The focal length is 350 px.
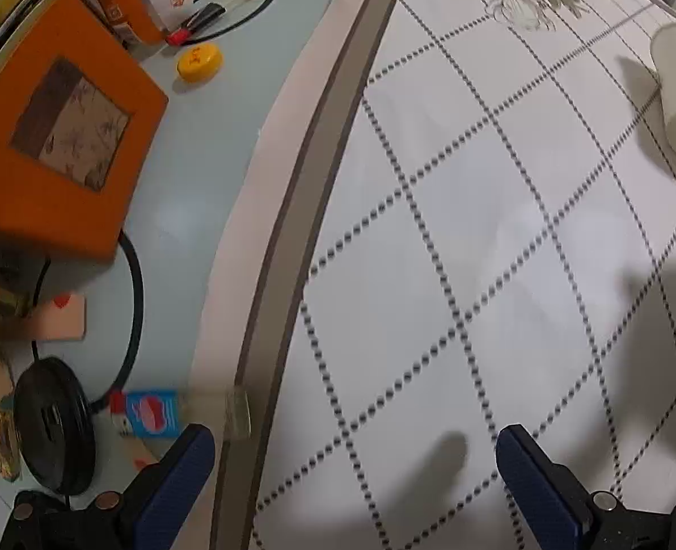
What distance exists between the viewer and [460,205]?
0.145 metres

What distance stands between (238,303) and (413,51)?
16.8 centimetres

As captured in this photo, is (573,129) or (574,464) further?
(573,129)

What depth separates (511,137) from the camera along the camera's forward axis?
14.9cm

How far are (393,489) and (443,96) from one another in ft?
0.617

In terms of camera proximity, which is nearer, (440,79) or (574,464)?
(574,464)

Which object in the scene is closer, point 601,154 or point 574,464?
point 574,464

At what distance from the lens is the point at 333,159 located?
159 millimetres

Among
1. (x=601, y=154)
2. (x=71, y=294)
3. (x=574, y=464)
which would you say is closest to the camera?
(x=574, y=464)

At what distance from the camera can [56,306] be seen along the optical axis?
0.574 ft

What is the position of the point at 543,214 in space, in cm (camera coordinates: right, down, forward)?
(9.3, -3.1, 13.9)

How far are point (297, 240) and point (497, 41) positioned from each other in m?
0.176

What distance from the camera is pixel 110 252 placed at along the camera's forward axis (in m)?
0.169

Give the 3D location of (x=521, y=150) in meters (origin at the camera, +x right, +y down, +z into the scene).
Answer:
(0.088, -0.064, 0.147)

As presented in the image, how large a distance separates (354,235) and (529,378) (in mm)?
96

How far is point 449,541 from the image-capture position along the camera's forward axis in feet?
0.368

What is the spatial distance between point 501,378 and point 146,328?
17.1 centimetres

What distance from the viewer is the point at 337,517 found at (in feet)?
0.402

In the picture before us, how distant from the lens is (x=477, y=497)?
11.6 cm

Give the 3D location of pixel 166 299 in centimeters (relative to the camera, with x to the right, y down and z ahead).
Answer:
(-8.8, 1.0, 16.3)

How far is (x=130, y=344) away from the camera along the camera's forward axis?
6.35 inches

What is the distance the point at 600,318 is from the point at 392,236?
0.337 ft

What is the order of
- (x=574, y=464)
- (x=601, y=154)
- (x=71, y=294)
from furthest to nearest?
(x=71, y=294)
(x=601, y=154)
(x=574, y=464)
